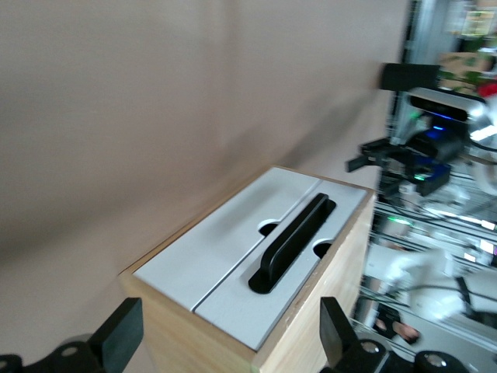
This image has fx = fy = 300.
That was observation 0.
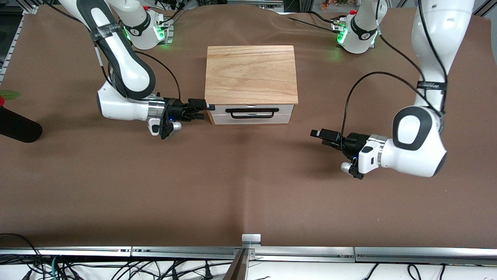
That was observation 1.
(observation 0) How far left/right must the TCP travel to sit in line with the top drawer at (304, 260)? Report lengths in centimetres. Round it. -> right by 7cm
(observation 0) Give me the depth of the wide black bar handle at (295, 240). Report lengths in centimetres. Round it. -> 37cm
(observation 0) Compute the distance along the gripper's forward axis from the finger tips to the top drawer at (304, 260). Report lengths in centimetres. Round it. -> 20cm
